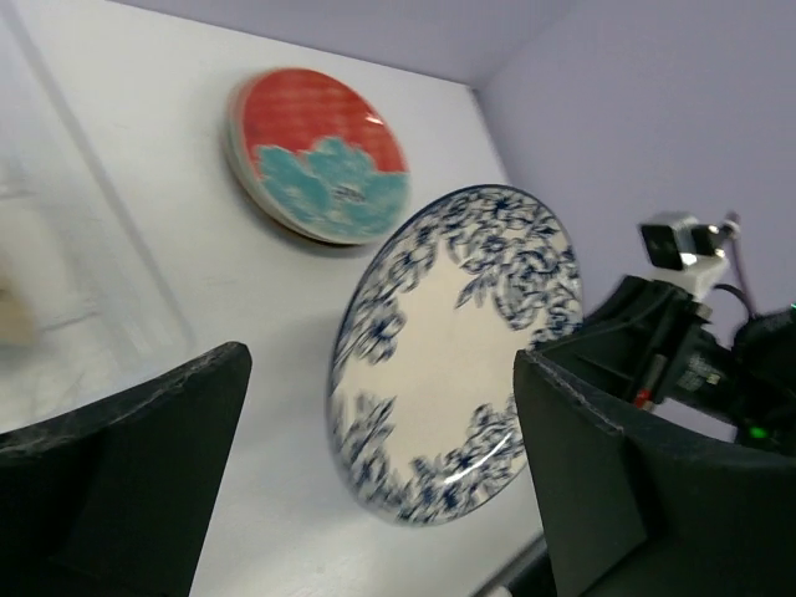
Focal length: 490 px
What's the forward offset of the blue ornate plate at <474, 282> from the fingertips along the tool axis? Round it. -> 0.12 meters.
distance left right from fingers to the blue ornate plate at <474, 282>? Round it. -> 0.05 meters to the right.
